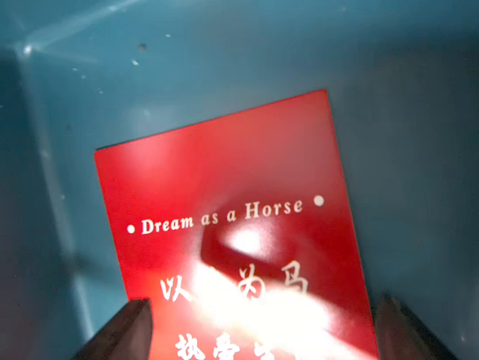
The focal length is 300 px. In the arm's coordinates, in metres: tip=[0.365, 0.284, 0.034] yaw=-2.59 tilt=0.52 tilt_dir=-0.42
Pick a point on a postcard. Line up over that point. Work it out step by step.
Postcard: pixel (225, 180)
Where the gripper would land: (277, 291)
Error right in the picture ~ -0.020 m
Error up in the picture ~ 0.038 m
Picture right, in the arm's axes = (cos(yaw), sin(yaw)) = (cos(-2.59), sin(-2.59)) = (-0.852, -0.524)
Picture up, in the arm's axes = (-sin(yaw), cos(yaw)) = (0.524, -0.852)
Move = error right * picture right + error up * picture up = -0.020 * (-0.852, -0.524) + 0.038 * (0.524, -0.852) = (0.037, -0.022) m
Goal = tip + move = (0.365, 0.284) + (0.037, -0.022) = (0.402, 0.262) m
Length of the move = sqrt(0.037**2 + (-0.022)**2) = 0.043 m
Already lined up (within 0.02 m)? 0.043 >= 0.02, so no
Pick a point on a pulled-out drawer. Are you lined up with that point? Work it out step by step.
Pulled-out drawer: pixel (421, 156)
Where the gripper would land: (277, 291)
Error right in the picture ~ 0.047 m
Error up in the picture ~ 0.049 m
Picture right, in the arm's axes = (cos(yaw), sin(yaw)) = (cos(-2.59), sin(-2.59)) = (-0.852, -0.524)
Picture up, in the arm's axes = (-sin(yaw), cos(yaw)) = (0.524, -0.852)
Move = error right * picture right + error up * picture up = 0.047 * (-0.852, -0.524) + 0.049 * (0.524, -0.852) = (-0.014, -0.066) m
Goal = tip + move = (0.365, 0.284) + (-0.014, -0.066) = (0.351, 0.218) m
Length of the move = sqrt((-0.014)**2 + (-0.066)**2) = 0.067 m
Lined up (within 0.02 m)? 0.067 >= 0.02, so no
